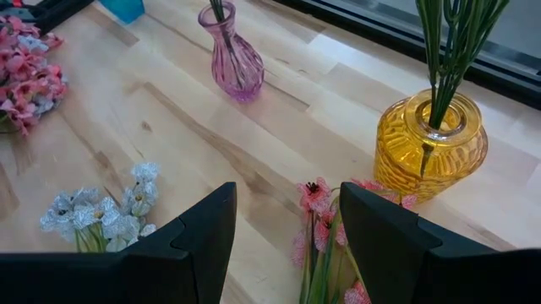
**Question:** With equal real widths, which would appear narrower in the image: the yellow vase at pixel (x=451, y=147) or the pink vase at pixel (x=237, y=62)?
**Answer:** the pink vase

**Question:** If this photo were converted to a disparity image with closer points shown lighter, which would be lighter, the yellow vase at pixel (x=451, y=147) or the pink vase at pixel (x=237, y=62)?
**Answer:** the yellow vase

**Question:** Scanning the photo from top to bottom, do you reach the pink vase at pixel (x=237, y=62) before the yellow vase at pixel (x=451, y=147)?
**Answer:** yes

**Question:** If you convert top-origin pixel y to y-up coordinates using y' = height - y, which has the larger y', the yellow vase at pixel (x=451, y=147) or the pink vase at pixel (x=237, y=62)?
**Answer:** the pink vase

**Question:** In which direction, rightward or leftward from the camera, would a sideways sweep of the pink vase at pixel (x=237, y=62) bring it into contact with the yellow vase at pixel (x=451, y=147)?
**Answer:** rightward

**Question:** Scanning the camera image from right to left, does the pink vase at pixel (x=237, y=62) show up later than the gripper?
**Answer:** yes

